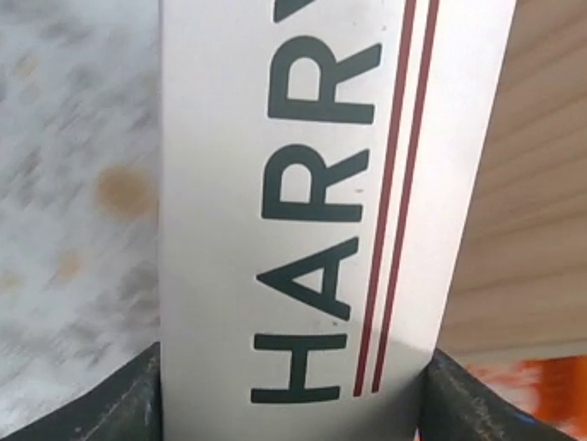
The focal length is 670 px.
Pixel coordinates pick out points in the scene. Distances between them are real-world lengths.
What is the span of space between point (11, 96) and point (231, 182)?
1.368 feet

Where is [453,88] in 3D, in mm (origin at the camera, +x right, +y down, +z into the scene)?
(24, -20, 102)

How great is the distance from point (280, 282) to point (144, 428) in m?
0.03

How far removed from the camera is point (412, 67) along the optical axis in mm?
99

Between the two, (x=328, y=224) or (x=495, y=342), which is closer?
(x=328, y=224)

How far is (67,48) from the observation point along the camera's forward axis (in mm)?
497

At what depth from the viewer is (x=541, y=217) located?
7.57 inches

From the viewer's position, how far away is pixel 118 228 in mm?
481

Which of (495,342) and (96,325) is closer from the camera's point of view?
(495,342)

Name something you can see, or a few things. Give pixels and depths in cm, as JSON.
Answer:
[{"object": "box", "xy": [318, 171], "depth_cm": 10.2}]

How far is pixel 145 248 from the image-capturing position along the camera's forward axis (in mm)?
486

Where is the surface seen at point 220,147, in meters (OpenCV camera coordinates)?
(-0.011, -0.010, 0.100)

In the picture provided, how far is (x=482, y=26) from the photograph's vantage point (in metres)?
0.10

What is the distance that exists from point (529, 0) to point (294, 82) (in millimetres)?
165

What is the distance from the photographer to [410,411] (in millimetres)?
127

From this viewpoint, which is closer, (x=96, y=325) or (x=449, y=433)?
(x=449, y=433)

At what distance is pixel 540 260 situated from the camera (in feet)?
0.61

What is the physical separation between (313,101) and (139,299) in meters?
0.40
